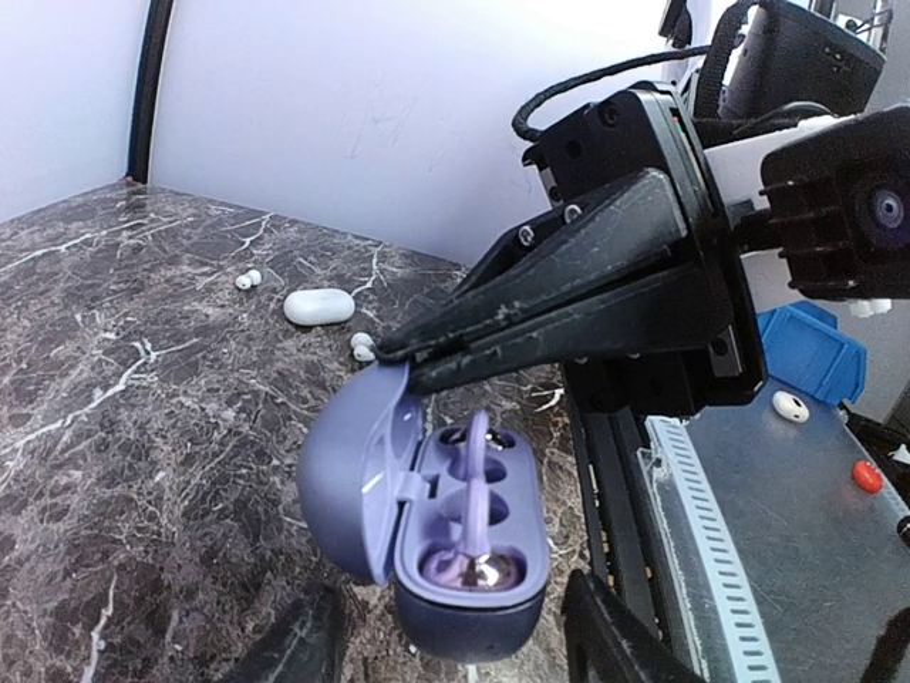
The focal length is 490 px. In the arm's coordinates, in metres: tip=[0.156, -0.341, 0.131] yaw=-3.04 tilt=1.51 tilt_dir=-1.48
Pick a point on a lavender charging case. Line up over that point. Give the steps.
Lavender charging case: pixel (380, 490)
Spot straight below the gripper: (455, 602)
Offset right in the image ≈ -0.021 m
Offset up in the image ≈ 0.003 m
Image right, in the arm's axes = (cos(yaw), sin(yaw)) = (cos(-3.04), sin(-3.04)) = (-0.995, -0.101)
Image up, in the arm's axes = (-sin(yaw), cos(yaw)) = (0.101, -0.995)
Move = offset right × image right + offset up × image up = -0.021 × (-0.995, -0.101) + 0.003 × (0.101, -0.995) = (0.021, -0.001) m
New position = tip + move = (0.156, -0.341) + (0.021, -0.001) = (0.177, -0.342) m
Distance to move = √(0.021² + (-0.001)²) = 0.021 m
Already lined up (within 0.02 m)? 0.021 ≥ 0.02, so no
